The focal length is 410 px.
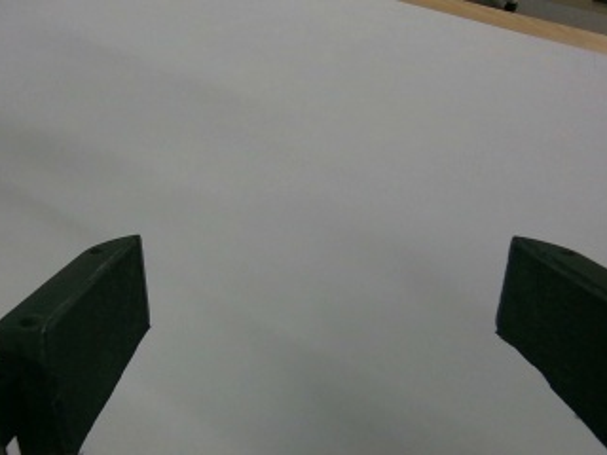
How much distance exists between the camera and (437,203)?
20.9 cm

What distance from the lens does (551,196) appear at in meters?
0.219

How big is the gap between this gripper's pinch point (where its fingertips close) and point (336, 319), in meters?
0.058

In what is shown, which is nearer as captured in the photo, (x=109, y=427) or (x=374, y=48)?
(x=109, y=427)

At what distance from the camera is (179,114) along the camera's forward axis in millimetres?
239

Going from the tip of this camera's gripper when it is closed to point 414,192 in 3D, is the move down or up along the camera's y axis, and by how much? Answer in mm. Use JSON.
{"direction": "up", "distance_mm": 24}

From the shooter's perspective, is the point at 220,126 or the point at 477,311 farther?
the point at 220,126

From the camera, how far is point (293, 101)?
25.7 cm

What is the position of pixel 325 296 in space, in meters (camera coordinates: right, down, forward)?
(0.009, 0.028, 0.168)

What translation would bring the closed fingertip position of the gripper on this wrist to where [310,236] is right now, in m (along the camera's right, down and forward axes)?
(-0.001, -0.003, 0.075)

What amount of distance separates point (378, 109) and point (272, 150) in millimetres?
79

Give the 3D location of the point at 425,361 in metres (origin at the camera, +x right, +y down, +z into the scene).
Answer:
(0.045, 0.049, 0.154)

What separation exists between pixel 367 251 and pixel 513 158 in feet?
0.377

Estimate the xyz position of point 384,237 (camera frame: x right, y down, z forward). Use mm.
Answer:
(37, 5, 191)

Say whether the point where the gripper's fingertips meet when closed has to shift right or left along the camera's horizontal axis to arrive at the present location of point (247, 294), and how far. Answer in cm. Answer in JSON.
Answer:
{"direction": "left", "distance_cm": 2.7}

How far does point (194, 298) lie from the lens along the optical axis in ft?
0.533

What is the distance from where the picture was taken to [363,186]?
212 mm

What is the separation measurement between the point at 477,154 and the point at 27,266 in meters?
0.231

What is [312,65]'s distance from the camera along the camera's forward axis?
287 millimetres

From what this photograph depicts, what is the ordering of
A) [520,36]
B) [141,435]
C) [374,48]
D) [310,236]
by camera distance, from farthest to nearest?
[520,36]
[374,48]
[310,236]
[141,435]

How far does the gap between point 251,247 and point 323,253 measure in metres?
0.032

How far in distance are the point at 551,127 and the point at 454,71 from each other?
0.252 feet

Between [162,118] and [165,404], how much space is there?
0.162 meters

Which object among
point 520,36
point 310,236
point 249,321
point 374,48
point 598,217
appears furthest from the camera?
point 520,36

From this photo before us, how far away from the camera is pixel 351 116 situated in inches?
9.87

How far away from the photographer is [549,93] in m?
0.286

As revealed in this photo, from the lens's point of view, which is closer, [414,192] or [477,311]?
[477,311]
